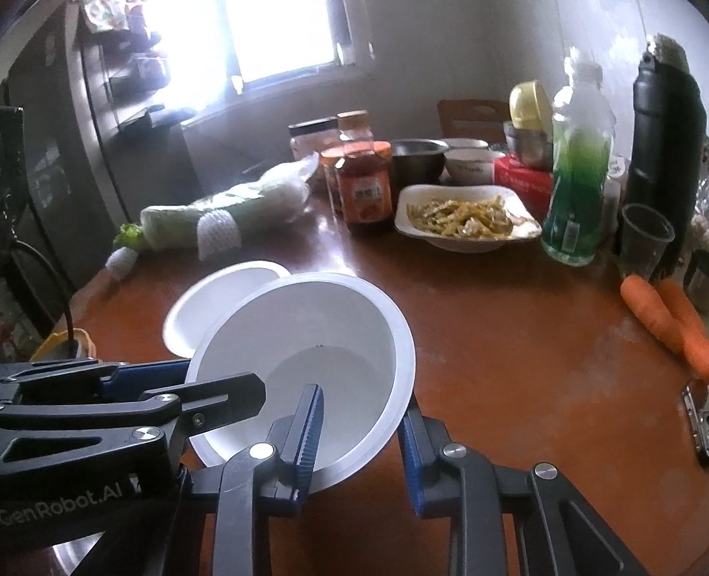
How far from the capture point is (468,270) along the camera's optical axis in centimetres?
28.6

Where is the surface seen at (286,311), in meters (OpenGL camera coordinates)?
(-0.037, -0.013, -0.164)

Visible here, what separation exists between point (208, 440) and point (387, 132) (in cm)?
138.8

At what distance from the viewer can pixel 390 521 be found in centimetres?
12.3

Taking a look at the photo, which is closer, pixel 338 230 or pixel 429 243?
pixel 429 243

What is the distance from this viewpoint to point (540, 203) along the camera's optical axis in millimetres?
325

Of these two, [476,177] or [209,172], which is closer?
[476,177]

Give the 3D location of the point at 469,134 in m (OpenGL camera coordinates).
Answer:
(0.450, 0.622, -1.035)

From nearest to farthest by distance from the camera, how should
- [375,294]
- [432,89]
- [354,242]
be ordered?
[375,294] < [354,242] < [432,89]

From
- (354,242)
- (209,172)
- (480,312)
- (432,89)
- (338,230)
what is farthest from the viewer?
(209,172)

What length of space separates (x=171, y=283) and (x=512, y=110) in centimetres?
51.5

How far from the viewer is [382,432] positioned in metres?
0.09

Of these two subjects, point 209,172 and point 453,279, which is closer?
point 453,279

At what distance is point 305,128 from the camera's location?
0.49 m

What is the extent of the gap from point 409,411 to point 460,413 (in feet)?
0.31

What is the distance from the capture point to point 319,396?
11.0cm

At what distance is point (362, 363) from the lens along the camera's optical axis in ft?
0.51

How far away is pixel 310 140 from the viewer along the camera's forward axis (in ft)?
1.65

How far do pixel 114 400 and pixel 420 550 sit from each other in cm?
16.5

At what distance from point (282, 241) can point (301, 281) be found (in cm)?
26.0

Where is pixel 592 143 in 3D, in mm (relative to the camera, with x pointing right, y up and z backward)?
(222, 145, -195)

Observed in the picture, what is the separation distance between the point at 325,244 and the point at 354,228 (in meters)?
0.04

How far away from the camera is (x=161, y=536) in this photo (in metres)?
0.04
